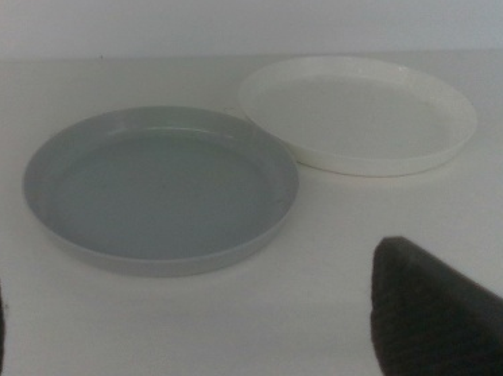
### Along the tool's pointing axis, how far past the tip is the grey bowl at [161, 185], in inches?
12 in

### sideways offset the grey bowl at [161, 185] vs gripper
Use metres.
Left: 0.01 m

